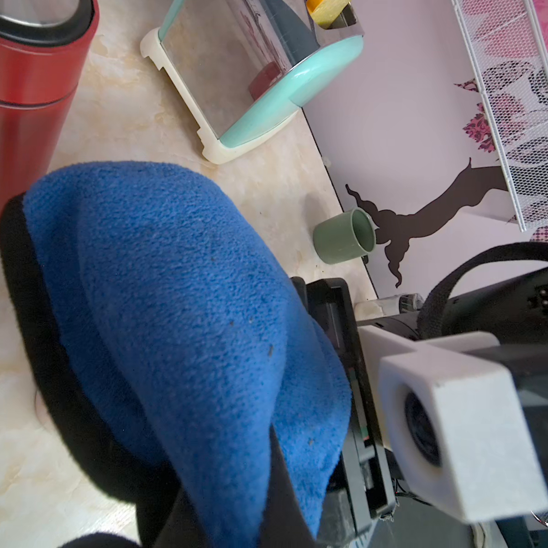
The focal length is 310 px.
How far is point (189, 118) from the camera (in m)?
0.440
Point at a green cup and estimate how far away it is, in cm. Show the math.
Location: (344, 236)
Edge pixels: (315, 250), (375, 225)
Span in the image = sqrt((375 - 315)**2 + (250 - 225)**2) = 65 px
Physical span ~ 10.9 cm
Depth = focal length * physical span / span in the image = 310 * 10.9 / 65 = 52.0 cm
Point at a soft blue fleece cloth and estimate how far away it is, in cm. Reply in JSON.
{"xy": [201, 355], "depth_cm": 7.0}
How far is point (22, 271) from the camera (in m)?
0.096
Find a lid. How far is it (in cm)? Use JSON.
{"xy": [49, 23], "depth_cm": 10.5}
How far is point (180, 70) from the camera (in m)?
0.392
